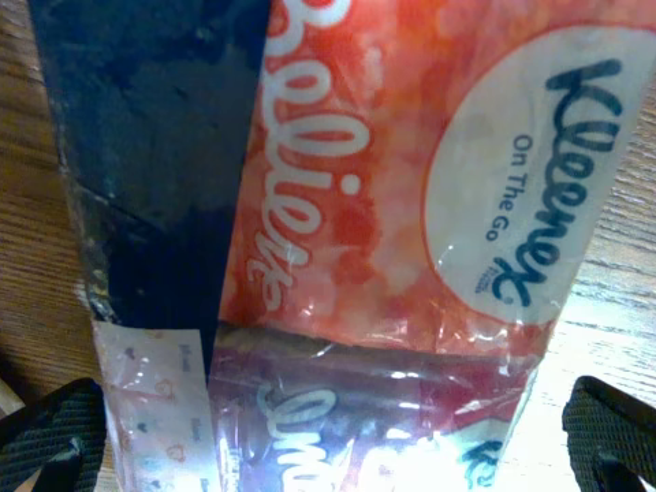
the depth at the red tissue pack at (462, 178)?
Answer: Around 5.2 cm.
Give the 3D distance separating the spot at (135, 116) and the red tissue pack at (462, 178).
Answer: Somewhere around 3.8 cm.
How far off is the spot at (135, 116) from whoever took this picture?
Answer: 5.1 cm or so.
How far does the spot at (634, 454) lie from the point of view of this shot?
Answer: Depth: 6.3 cm.
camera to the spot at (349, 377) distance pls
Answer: The spot at (349, 377) sits about 6.5 cm away.
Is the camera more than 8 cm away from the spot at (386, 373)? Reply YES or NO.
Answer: NO
